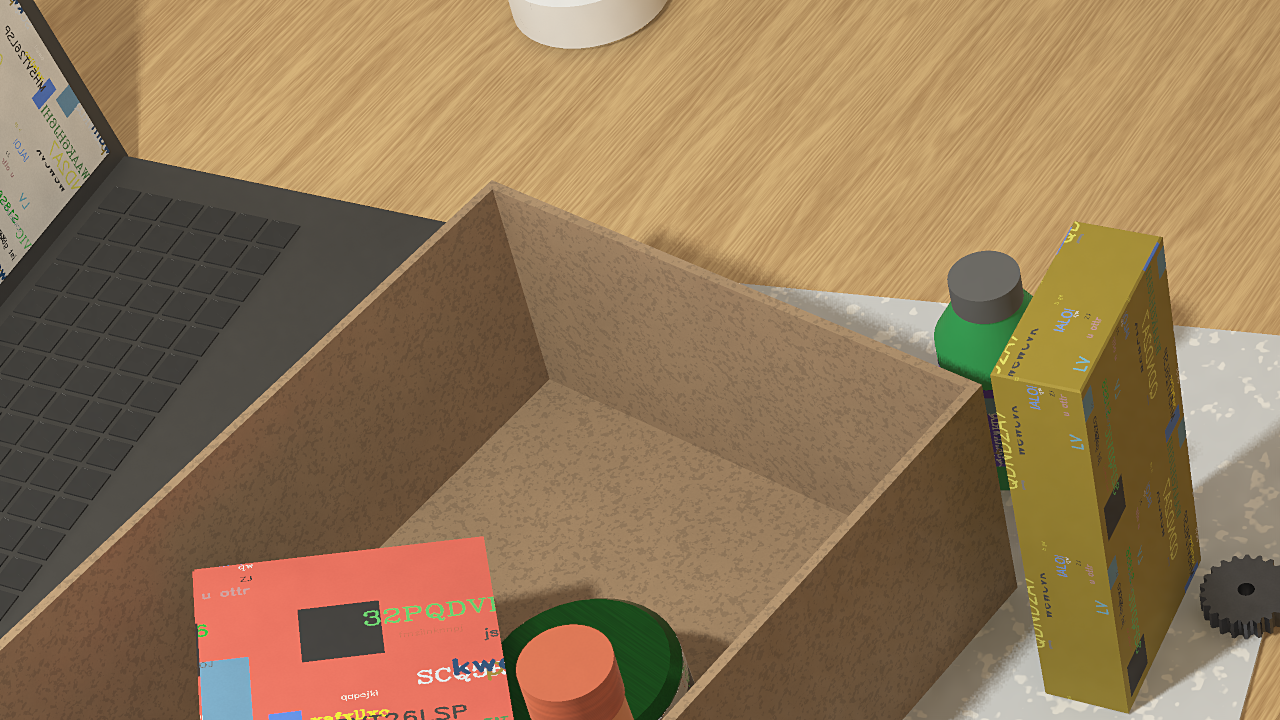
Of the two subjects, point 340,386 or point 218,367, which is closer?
point 340,386

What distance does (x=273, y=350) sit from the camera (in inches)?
62.43

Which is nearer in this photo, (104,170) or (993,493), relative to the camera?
(993,493)

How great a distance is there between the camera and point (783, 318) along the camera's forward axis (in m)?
1.38

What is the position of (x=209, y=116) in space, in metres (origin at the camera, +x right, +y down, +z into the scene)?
(-0.220, -0.125, 1.741)

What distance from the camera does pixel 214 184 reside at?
1.68 m

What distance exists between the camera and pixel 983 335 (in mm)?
1393

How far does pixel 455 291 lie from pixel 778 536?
0.574ft

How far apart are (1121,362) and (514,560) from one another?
32.6cm

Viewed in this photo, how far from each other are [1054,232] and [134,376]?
433 millimetres

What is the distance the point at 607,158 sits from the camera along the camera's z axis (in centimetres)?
165.6

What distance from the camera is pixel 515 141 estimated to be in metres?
1.68

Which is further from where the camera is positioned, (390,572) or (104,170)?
(104,170)

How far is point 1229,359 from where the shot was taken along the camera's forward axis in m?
1.48

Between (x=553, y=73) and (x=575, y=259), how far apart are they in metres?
0.27

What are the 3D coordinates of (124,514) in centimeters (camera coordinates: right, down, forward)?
(-23.1, 6.9, 152.7)

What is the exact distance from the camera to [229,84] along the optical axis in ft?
5.76

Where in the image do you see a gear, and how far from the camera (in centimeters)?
[1242, 596], 136.8 centimeters
